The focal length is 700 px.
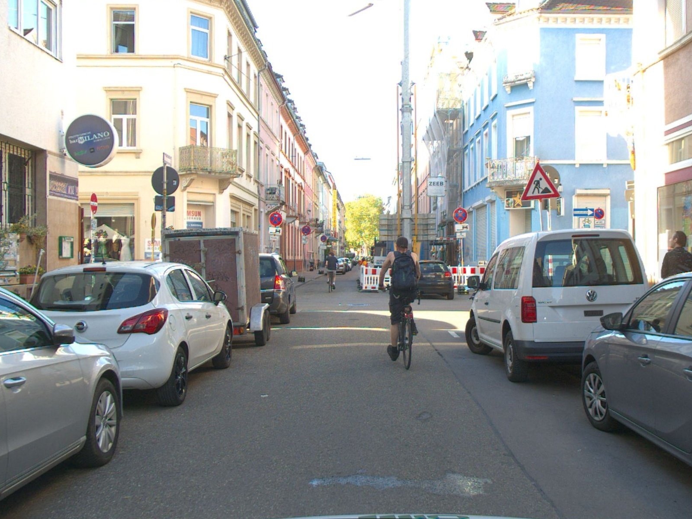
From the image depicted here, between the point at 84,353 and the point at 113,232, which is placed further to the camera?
the point at 113,232

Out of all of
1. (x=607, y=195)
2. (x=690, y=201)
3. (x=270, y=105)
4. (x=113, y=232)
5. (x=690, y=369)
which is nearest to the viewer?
(x=690, y=369)

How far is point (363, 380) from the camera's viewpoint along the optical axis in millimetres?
8536

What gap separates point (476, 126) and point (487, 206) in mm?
5491

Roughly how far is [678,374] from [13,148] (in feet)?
38.8

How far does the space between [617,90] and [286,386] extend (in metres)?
11.1

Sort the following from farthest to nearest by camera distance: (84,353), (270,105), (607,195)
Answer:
(270,105)
(607,195)
(84,353)

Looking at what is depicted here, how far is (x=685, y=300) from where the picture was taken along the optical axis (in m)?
4.87

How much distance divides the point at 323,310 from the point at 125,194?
12.7 metres

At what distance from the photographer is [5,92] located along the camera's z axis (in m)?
11.9

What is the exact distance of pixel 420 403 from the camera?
7.31 meters

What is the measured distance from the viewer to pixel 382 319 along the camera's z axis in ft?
55.7

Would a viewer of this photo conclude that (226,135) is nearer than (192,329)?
No

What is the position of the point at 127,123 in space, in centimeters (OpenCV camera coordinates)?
(-890, -530, 2892)

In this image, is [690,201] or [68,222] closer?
[690,201]

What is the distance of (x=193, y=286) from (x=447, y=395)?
3249mm

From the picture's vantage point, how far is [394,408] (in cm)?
710

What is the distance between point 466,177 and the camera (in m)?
40.6

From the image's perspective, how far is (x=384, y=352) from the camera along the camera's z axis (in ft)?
36.4

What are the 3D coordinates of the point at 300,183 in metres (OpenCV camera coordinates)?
(-4.15, -6.72, 64.78)

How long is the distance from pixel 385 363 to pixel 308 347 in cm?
229

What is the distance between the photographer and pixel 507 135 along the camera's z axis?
1162 inches

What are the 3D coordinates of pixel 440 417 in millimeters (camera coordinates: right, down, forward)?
(918, 1457, 6721)
